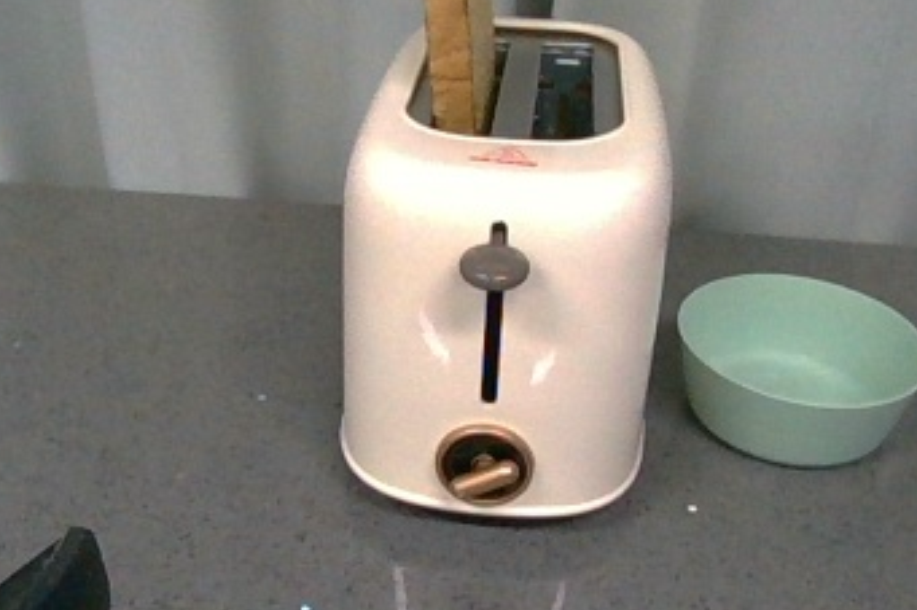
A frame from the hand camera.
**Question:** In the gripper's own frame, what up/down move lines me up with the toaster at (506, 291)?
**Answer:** You'd move 10.6cm down.

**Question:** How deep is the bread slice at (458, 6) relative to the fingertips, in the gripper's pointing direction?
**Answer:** It's 34.8cm.

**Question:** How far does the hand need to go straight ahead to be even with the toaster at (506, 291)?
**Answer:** 26.7cm forward.

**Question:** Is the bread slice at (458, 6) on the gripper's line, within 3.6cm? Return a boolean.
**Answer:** true

